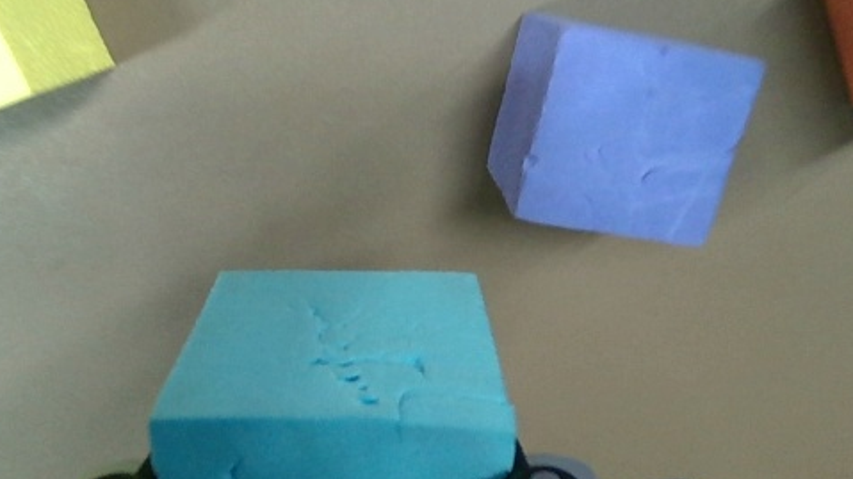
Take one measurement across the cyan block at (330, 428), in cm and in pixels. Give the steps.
Real span ≈ 5.9 cm
Edges: (150, 428), (513, 428)
Span in the image = 513 − 150 = 363 px
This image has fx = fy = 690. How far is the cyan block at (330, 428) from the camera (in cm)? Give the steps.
Distance from the camera = focal length × real span ÷ span in the image = 690 × 5.9 ÷ 363 = 11.2 cm
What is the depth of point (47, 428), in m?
0.294
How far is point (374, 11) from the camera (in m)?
0.247
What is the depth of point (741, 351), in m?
0.281
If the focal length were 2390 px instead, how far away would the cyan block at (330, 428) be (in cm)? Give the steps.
Distance from the camera = focal length × real span ÷ span in the image = 2390 × 5.9 ÷ 363 = 38.8 cm
